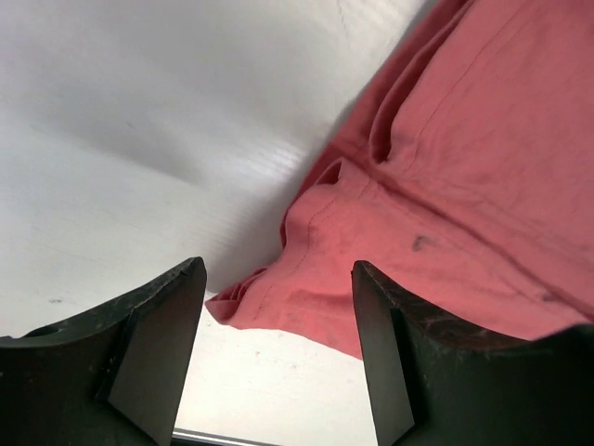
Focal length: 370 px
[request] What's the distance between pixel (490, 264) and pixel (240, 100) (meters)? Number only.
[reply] 0.179
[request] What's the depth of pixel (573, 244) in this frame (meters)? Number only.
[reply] 0.220
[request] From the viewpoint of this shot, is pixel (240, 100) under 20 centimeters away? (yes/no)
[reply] yes
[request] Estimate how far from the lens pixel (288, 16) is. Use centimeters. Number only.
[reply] 13.4
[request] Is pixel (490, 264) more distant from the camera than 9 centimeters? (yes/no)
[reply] yes
